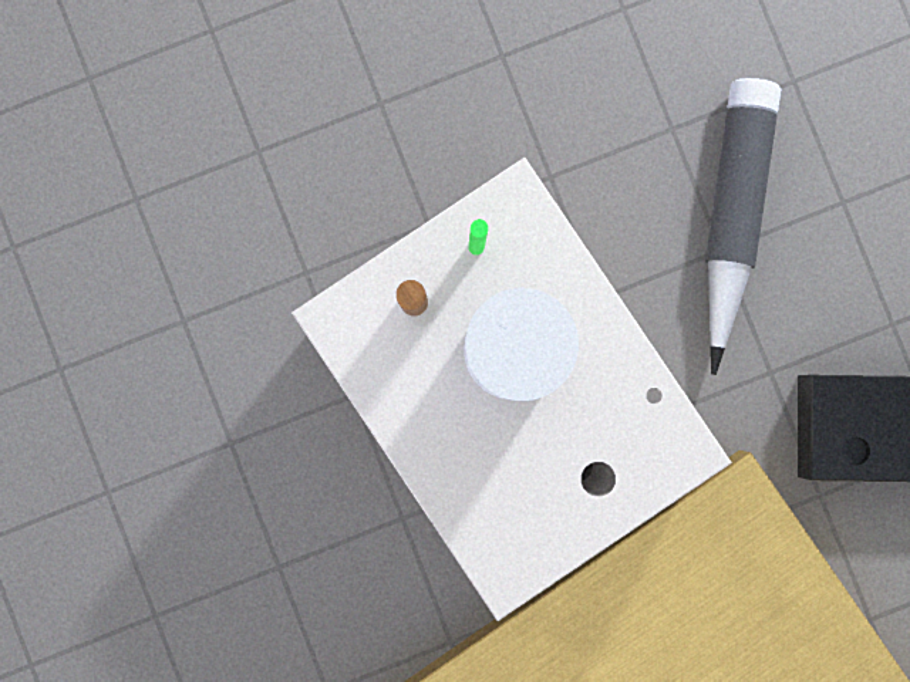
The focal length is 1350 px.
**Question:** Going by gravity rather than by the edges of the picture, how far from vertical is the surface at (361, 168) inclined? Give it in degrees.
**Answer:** 90°

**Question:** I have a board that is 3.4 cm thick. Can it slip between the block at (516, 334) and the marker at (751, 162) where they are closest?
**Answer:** no

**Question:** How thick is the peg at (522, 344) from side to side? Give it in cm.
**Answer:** 2.9 cm

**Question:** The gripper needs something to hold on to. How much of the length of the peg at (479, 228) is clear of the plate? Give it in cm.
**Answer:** 4.7 cm

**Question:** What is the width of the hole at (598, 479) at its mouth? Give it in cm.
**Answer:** 1.1 cm

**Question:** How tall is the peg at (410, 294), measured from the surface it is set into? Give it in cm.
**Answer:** 3.1 cm

